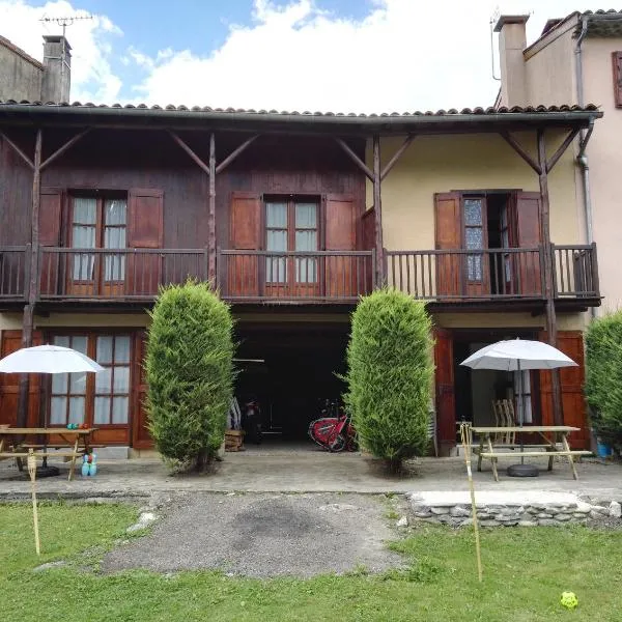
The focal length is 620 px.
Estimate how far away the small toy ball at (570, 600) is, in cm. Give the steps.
Endpoints: (559, 601), (578, 601)
Physical size ≈ 12.5 cm
Apparent size = 578 - 559 = 19 px
Depth = focal length · physical size / apparent size = 620 · 12.5 / 19 = 407.9 cm
